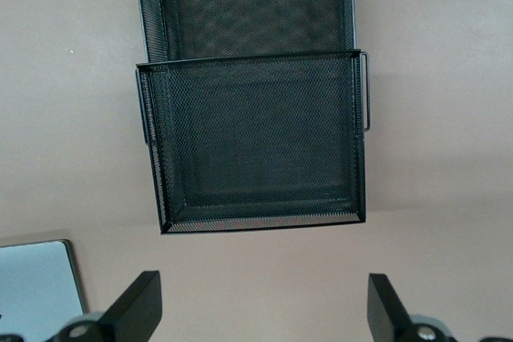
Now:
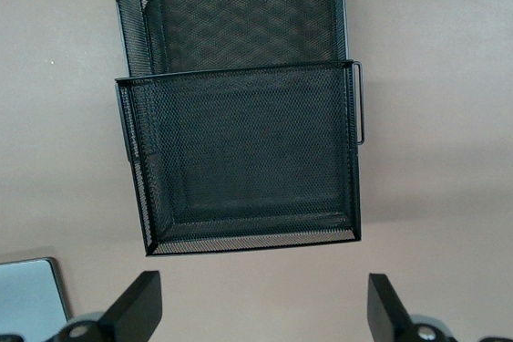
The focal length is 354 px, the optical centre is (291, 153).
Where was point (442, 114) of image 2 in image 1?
[445, 106]
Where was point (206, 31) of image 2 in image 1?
[219, 23]
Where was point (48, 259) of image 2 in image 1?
[64, 241]
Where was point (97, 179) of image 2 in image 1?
[112, 164]
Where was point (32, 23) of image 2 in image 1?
[54, 13]
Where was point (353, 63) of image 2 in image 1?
[360, 53]
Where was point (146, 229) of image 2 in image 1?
[161, 208]
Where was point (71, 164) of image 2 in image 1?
[87, 150]
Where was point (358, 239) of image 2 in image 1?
[363, 221]
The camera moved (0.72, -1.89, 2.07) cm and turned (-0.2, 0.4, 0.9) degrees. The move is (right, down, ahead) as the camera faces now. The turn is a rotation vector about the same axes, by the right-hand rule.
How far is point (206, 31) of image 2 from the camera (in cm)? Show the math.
Same point in image 1: (219, 23)
Lens distortion: small
Without the rotation = (219, 23) rotated by (0.2, -0.4, -0.9) degrees = (214, 23)
Shift in x = 214 - 206 = 8 px, too small to triangulate
Depth ≈ 49.7 cm
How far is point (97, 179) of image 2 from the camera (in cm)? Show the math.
Same point in image 1: (112, 164)
Lens distortion: small
Without the rotation = (112, 164) rotated by (0.2, -0.4, -0.9) degrees = (109, 166)
Shift in y = 166 - 179 = -13 px
Pixels from centre = 166 - 153 = 13 px
Depth = (focal length * move down - pixels from centre * move ahead) / shift = (354 * (-1.89) - 13 * 2.07) / (-13) = (-669.06 - 26.91) / (-13) = -695.97 / (-13) = 53.5 cm
